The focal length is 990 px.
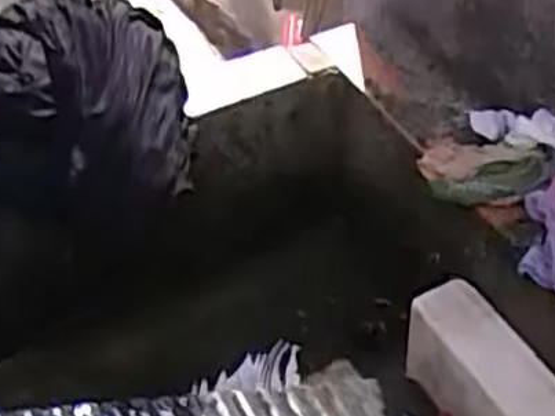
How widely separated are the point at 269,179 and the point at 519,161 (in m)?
0.315

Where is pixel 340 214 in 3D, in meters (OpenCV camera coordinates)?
(0.068, 0.007, 1.068)

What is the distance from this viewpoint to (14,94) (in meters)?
0.827

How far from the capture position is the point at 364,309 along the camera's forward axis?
3.594 feet

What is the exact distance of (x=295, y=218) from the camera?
3.551ft

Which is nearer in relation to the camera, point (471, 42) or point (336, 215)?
point (471, 42)

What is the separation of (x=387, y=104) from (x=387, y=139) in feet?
0.120

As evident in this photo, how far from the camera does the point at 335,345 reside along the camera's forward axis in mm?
1111

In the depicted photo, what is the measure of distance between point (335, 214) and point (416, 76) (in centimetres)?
17.1

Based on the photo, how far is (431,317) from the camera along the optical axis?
36.16 inches

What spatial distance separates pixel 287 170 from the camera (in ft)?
3.505

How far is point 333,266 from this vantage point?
1092mm

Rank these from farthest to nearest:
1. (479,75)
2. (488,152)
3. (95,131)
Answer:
(479,75)
(488,152)
(95,131)

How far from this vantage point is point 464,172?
882 millimetres

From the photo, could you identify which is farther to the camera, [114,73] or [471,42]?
[471,42]

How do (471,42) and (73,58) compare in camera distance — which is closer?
(73,58)

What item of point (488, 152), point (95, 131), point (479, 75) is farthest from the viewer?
point (479, 75)

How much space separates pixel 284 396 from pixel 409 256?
24.9cm

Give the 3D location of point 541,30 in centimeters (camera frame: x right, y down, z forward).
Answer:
(23.3, -15.6, 86.8)

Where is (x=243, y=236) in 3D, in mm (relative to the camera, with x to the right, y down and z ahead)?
(-39, 32, 1113)

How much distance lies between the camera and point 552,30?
0.858 meters

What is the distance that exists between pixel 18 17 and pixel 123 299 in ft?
1.010

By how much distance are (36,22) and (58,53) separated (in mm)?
92
